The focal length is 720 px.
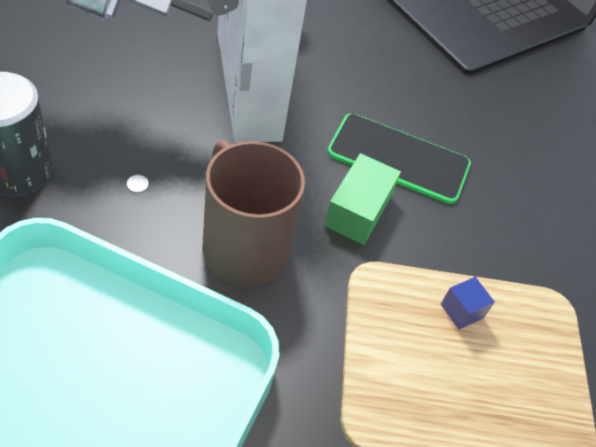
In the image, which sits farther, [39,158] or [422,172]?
[422,172]

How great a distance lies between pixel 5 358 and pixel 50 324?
49 mm

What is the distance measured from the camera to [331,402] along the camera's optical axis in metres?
0.65

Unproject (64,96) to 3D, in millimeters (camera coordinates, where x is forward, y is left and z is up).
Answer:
(835, 273, 149)

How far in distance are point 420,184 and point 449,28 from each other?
0.29 m

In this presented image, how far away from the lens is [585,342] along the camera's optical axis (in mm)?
730

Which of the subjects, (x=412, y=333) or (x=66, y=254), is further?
(x=66, y=254)

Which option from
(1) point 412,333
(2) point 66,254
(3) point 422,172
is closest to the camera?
(1) point 412,333

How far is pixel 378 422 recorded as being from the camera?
52.8 centimetres

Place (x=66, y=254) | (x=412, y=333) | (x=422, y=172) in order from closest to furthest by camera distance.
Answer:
1. (x=412, y=333)
2. (x=66, y=254)
3. (x=422, y=172)

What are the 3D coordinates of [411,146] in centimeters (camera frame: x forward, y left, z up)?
(84.9, -13.2, 8.9)

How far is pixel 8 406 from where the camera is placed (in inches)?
23.89

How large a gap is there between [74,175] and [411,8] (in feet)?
1.71

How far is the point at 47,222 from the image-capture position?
0.68 m

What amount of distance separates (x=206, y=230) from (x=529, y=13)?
615mm

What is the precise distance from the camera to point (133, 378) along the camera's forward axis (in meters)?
0.64

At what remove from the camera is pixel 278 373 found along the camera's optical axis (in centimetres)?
66.3

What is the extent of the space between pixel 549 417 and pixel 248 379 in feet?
0.83

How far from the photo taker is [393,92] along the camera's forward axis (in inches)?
35.98

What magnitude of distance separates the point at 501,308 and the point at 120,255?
1.122ft

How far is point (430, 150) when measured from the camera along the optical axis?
33.46 inches

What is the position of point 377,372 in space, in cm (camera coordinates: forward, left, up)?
(55.2, -6.0, -11.3)

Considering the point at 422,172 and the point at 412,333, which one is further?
the point at 422,172
